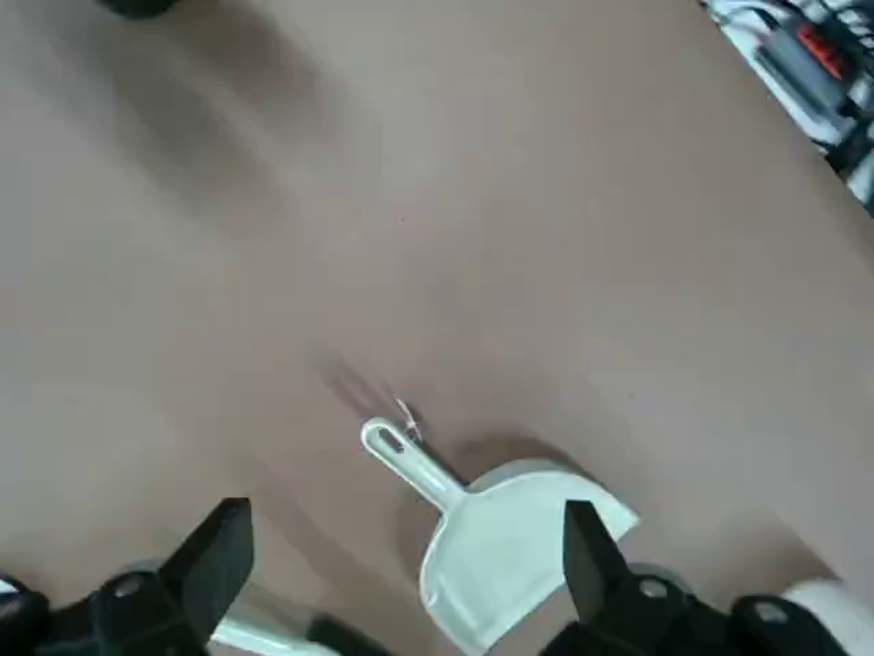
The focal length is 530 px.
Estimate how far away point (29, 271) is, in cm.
54.3
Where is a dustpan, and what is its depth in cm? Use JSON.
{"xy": [493, 556], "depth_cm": 57.3}
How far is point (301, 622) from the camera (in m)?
0.598
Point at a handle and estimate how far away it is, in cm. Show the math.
Position in the image: (387, 443)
Opposite edges: (364, 424), (458, 502)
Size in pixels = sqrt((458 - 364)^2 + (502 - 424)^2) = 122 px
Physical size ≈ 12.8 cm
Distance = focal length * physical size / size in pixels = 530 * 12.8 / 122 = 55.6 cm
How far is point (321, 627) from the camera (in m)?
0.593
